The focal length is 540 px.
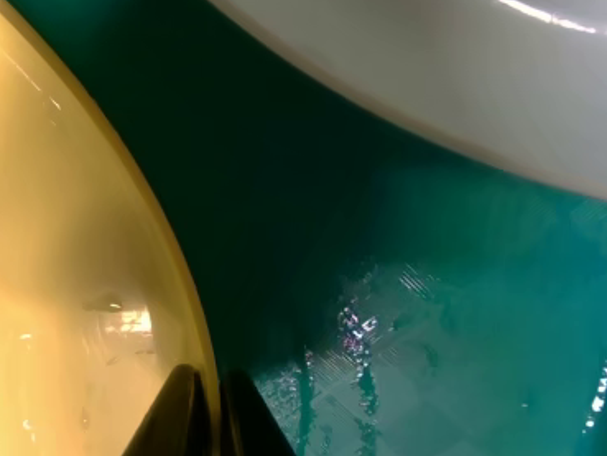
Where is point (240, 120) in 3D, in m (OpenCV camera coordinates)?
(-0.010, -0.017, 0.086)

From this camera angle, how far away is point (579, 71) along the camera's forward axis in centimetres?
8.3

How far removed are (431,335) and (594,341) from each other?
27 millimetres

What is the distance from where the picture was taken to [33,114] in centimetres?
8.1

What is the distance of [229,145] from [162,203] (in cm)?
1.5

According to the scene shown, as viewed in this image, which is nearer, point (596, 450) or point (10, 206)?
point (10, 206)

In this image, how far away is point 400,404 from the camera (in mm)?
106

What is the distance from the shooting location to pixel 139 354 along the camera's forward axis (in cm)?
9.5

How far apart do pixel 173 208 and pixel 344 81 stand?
35 mm

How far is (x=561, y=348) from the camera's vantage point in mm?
102

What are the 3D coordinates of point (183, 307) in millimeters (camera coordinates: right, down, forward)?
(-21, 14, 93)

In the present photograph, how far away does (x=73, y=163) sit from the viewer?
84 mm

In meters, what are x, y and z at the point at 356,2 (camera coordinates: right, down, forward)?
(0.007, -0.032, 0.077)

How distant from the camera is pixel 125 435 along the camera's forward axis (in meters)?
0.101

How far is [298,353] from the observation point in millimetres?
101

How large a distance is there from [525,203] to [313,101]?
37mm

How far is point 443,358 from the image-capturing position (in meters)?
0.102

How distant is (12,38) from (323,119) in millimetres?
52

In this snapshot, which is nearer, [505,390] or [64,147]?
[64,147]

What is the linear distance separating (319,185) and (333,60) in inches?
0.80

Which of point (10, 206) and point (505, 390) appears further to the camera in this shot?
point (505, 390)
